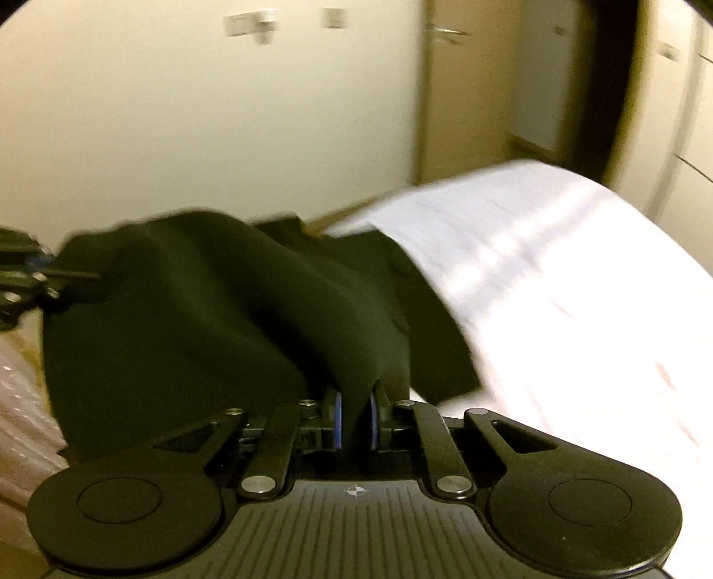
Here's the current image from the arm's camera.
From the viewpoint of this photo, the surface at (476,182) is seventy-nine centimetres away.
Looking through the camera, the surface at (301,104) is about one hundred eleven centimetres away.
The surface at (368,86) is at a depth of one hundred twenty-two centimetres.
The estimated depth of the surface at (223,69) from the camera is eighty-four centimetres.
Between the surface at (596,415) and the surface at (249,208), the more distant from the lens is the surface at (249,208).
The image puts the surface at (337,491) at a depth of six centimetres.
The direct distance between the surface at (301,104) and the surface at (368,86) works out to thirty-four centimetres.
